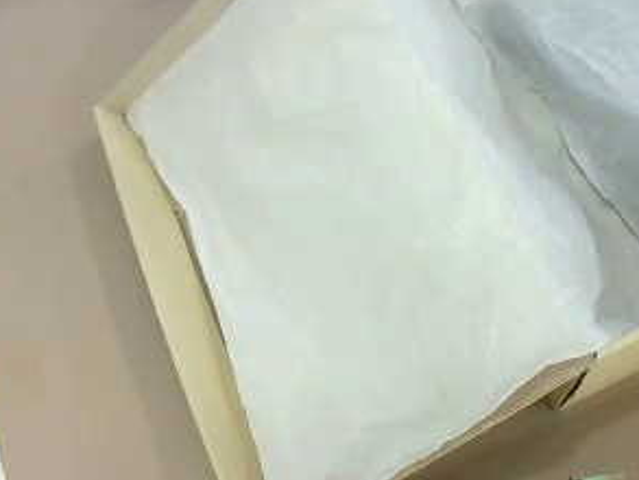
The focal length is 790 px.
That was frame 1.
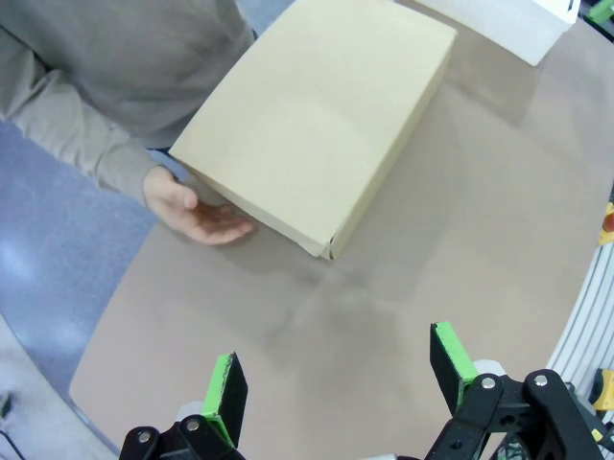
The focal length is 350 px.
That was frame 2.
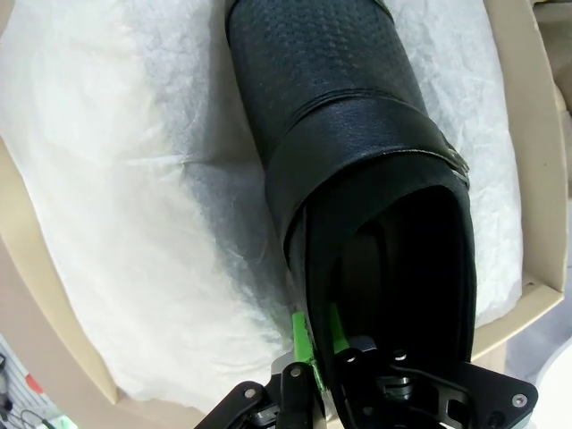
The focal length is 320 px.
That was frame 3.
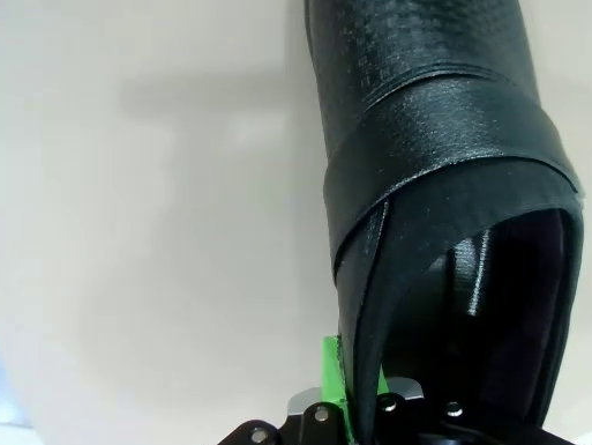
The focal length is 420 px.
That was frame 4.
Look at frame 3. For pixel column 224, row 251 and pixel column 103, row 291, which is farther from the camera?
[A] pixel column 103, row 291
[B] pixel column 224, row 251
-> A
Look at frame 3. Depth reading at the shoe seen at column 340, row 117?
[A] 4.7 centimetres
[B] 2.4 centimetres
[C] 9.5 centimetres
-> C
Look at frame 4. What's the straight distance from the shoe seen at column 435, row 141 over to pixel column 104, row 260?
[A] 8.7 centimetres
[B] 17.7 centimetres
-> B
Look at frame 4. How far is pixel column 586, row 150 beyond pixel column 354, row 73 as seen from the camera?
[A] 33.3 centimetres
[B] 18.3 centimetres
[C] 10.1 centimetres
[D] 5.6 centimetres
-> C
